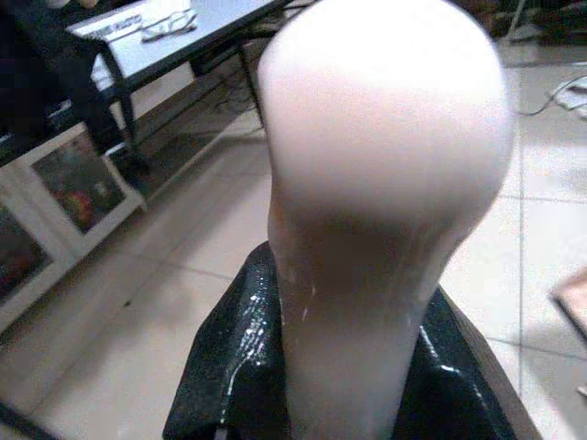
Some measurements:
Which is nearer in depth, the point at (516, 236) or the point at (60, 68)?
Answer: The point at (60, 68), by the look of it.
what depth is the point at (39, 48) at
Round it.
Answer: Somewhere near 16 inches.
The point at (94, 72) or the point at (87, 120): which one is farther away from the camera?
Answer: The point at (94, 72) is farther.
Find the depth of the point at (28, 217). Round it.
Answer: The camera is 42 inches from the point at (28, 217).
Depth to the point at (573, 112), please. Round it.
Answer: Somewhere near 49 inches.
